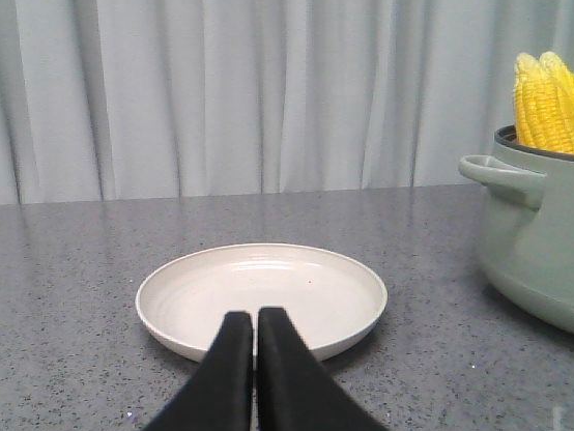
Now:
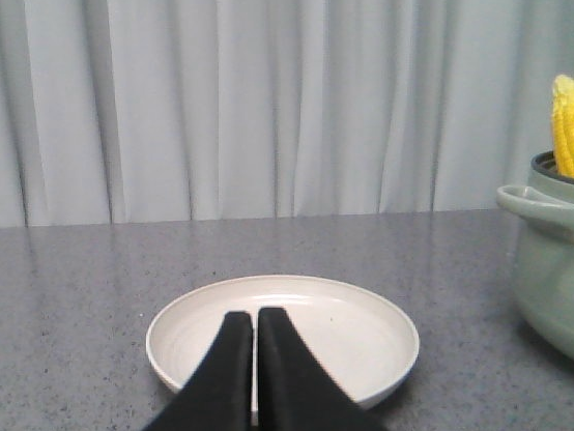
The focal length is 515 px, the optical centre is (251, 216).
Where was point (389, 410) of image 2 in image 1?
[358, 357]
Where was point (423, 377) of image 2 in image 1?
[391, 329]
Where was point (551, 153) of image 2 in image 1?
[513, 127]
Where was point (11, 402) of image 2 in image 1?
[11, 355]
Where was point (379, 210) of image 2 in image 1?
[361, 186]
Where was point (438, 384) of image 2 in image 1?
[404, 335]
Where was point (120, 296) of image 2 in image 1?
[112, 265]
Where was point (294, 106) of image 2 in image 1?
[279, 85]
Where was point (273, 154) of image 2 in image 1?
[258, 133]
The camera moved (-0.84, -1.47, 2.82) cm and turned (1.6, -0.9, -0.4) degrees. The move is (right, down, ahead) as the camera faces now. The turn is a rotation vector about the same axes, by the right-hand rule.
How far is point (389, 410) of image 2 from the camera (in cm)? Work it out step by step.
Same point in image 1: (358, 357)
Lens distortion: small
Without the rotation = (358, 357) rotated by (-1.6, 0.9, 0.4) degrees = (366, 374)
Shift in y = 374 − 410 = -36 px
Pixels from centre = 374 − 216 = 158 px
Depth = (focal length × move down − pixels from centre × move ahead) / shift = (515 × (-1.47) − 158 × 2.82) / (-36) = (-757.05 − 445.56) / (-36) = -1202.61 / (-36) = 33.4 cm
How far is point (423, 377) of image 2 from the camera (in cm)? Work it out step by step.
Same point in image 1: (391, 329)
Lens distortion: small
Without the rotation = (391, 329) rotated by (-1.6, 0.9, 0.4) degrees = (400, 346)
Shift in y = 346 − 377 = -31 px
Pixels from centre = 346 − 216 = 130 px
Depth = (focal length × move down − pixels from centre × move ahead) / shift = (515 × (-1.47) − 130 × 2.82) / (-31) = (-757.05 − 366.6) / (-31) = -1123.65 / (-31) = 36.2 cm
